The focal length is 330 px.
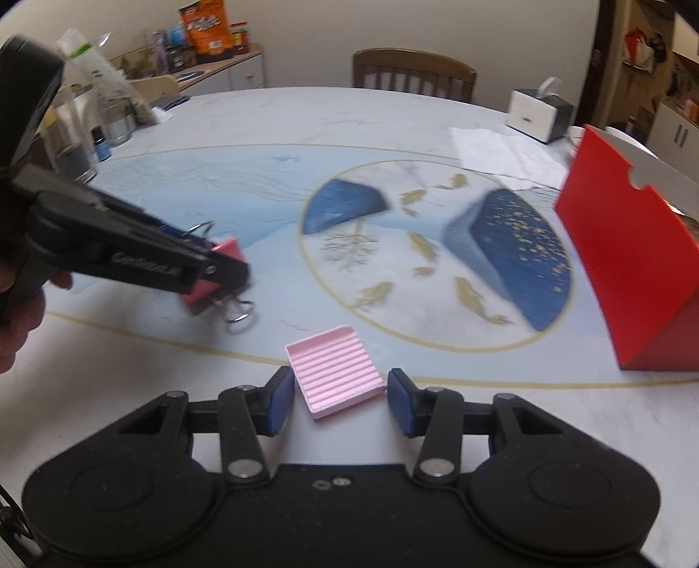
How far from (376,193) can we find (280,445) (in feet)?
0.777

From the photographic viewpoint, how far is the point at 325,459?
149 millimetres

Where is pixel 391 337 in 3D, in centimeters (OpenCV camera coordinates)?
(2.9, 2.4, 19.6)

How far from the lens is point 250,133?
1.322 ft

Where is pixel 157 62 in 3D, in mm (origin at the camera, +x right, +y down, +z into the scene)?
(-593, -756, 707)

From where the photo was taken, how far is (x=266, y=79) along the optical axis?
107.4 centimetres

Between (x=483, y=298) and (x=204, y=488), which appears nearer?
(x=204, y=488)

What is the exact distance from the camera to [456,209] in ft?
0.933

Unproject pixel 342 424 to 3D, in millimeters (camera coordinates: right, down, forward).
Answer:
(0, 64, 158)

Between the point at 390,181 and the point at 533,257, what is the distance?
0.157 metres

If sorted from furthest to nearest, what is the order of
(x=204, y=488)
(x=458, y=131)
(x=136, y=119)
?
(x=136, y=119) → (x=458, y=131) → (x=204, y=488)

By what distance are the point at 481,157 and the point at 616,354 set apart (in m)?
0.290

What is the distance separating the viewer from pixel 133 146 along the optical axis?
0.424 m

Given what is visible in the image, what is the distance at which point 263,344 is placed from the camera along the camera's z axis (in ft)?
0.628

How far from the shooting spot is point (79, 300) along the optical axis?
212mm

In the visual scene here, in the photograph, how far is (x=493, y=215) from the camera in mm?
282

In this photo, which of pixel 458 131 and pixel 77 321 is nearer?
pixel 77 321

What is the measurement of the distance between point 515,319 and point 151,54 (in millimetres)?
1158

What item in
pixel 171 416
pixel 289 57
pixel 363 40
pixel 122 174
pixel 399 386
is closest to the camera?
pixel 171 416

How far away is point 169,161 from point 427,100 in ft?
1.525

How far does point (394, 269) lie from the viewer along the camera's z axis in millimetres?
233

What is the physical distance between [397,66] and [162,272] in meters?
1.204

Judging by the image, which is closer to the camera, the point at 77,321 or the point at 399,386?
the point at 399,386
